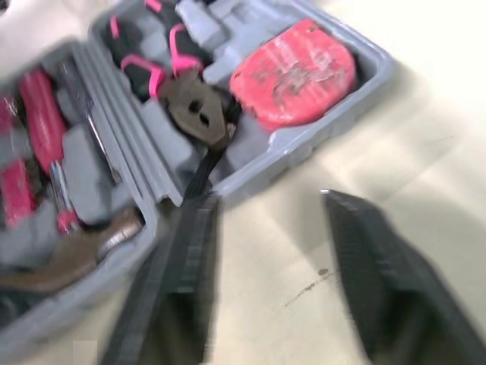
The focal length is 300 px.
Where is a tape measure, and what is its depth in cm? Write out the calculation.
Position in the image: (292, 72)
Edge pixels: (252, 113), (338, 42)
Size in pixels = √((338 - 252)² + (113 - 42)²) = 112 px
True size ≈ 5.4 cm
Depth = focal length · true size / size in pixels = 300 · 5.4 / 112 = 14.5 cm
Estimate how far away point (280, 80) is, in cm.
14.4
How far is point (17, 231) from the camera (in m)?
0.165
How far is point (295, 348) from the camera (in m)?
0.110
